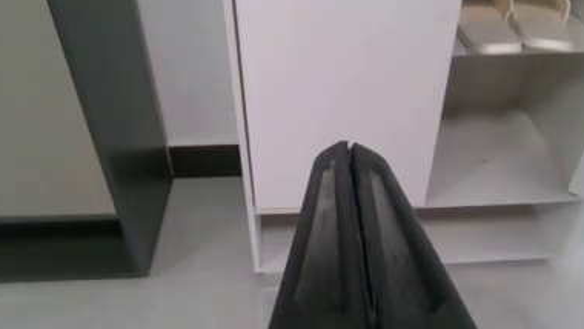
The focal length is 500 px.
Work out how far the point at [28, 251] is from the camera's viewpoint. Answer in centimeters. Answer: 82.7 cm, roughly.
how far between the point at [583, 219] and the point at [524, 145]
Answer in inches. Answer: I get 5.8 in.
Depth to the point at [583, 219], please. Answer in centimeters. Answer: 79.3 cm, roughly.
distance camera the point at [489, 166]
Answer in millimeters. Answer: Its depth is about 806 mm.
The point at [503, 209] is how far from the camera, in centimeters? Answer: Looks like 86.9 cm.
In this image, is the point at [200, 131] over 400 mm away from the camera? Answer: yes
